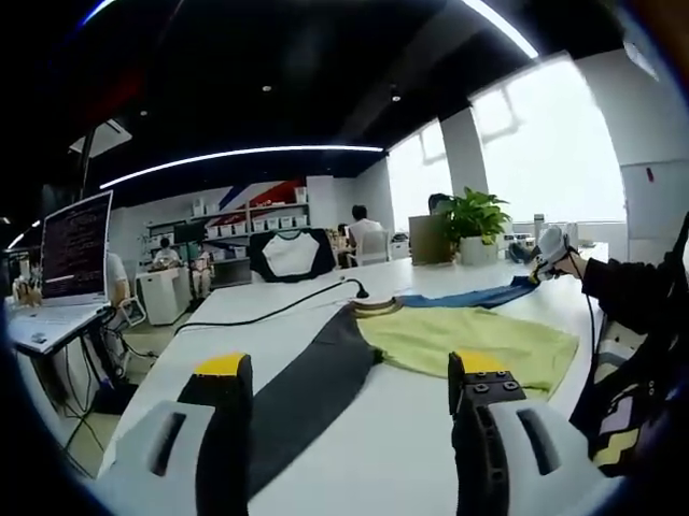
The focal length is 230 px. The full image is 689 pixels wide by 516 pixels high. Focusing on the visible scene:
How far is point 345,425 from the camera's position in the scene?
7.28 inches

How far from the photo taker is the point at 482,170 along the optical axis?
2.371 metres

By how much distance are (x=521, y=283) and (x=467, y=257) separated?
19.08 inches

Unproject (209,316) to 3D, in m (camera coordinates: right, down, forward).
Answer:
(-0.428, 0.185, 0.563)

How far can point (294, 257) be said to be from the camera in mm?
1233

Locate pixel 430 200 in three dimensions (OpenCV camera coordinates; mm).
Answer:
(665, -466, 1807)

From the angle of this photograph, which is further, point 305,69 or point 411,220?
point 305,69

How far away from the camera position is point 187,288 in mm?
3197

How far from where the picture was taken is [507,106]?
1.761m

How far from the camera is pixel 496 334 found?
0.304m

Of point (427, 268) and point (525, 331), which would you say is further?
point (427, 268)

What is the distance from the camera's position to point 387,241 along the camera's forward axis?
292.1cm

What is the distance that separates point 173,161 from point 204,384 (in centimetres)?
456.8

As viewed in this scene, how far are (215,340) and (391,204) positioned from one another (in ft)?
14.938

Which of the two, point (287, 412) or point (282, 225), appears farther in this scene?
point (282, 225)

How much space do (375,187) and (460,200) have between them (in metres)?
4.337

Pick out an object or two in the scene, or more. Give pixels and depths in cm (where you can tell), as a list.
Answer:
- black cable (272, 314)
- blue sleeve (473, 298): 50.5 cm
- monitor (72, 249)
- white table (356, 430): 17.6 cm
- dark grey sleeve (308, 387): 25.3 cm

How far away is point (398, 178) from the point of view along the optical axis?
4260 millimetres
